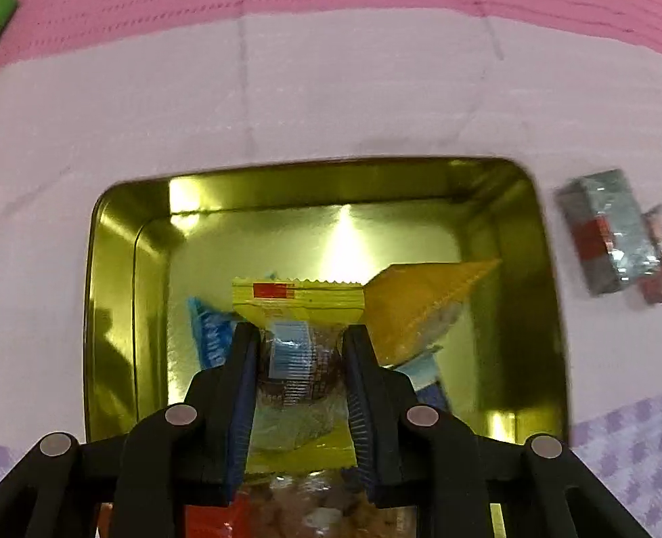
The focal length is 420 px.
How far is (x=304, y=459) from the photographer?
12.6cm

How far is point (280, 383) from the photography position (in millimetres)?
121

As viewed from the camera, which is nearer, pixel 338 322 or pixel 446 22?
pixel 338 322

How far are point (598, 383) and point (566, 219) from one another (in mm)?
90

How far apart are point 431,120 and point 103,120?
0.18 metres

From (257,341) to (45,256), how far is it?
5.76 inches

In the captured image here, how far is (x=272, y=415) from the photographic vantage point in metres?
0.12

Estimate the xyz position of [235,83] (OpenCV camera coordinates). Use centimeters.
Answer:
(-5.1, -10.0, 20.5)

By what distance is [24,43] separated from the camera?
20.6 centimetres

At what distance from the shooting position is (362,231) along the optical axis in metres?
0.19

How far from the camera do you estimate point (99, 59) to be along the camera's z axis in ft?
0.67

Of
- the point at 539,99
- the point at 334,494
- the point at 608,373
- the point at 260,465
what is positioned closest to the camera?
the point at 260,465

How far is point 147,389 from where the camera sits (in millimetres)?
172

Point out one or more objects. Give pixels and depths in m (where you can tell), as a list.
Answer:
- open gold tin (122, 284): 0.160 m
- yellow-topped clear snack packet (296, 311)

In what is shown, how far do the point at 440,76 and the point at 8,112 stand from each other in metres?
0.27

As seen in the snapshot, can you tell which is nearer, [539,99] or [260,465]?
[260,465]

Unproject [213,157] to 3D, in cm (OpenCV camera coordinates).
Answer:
(-5.8, -5.5, 19.7)

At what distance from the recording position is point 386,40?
213mm
